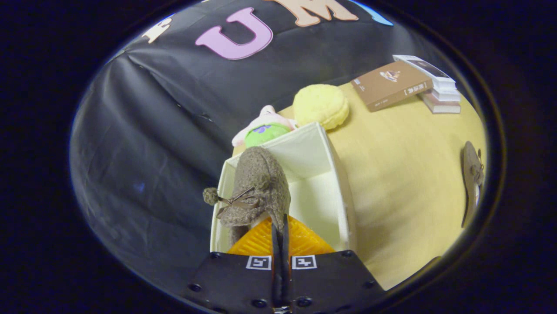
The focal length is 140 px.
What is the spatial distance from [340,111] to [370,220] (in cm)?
29.1

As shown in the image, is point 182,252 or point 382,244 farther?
point 182,252

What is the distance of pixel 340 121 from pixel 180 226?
2.599 ft

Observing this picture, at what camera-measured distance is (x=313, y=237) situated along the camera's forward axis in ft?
0.322

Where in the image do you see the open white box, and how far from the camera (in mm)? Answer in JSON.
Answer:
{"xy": [320, 174], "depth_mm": 313}

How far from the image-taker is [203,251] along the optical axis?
51.5 centimetres

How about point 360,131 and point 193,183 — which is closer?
point 360,131

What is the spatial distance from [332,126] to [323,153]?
14.8 centimetres

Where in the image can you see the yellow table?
[404, 174]

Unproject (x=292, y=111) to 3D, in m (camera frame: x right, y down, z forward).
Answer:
(0.037, -0.217, 0.502)

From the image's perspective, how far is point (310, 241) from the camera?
93mm

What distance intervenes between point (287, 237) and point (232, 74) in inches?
27.98

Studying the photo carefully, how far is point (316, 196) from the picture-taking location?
0.297 meters

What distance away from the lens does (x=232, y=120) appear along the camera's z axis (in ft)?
2.359

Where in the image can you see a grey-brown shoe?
[257, 187]

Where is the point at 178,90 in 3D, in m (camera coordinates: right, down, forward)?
(-0.525, -0.418, 0.486)

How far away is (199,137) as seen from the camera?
64.5cm

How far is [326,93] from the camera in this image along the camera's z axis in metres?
0.315

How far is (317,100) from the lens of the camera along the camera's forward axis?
1.051 ft

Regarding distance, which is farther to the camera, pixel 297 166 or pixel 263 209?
pixel 297 166
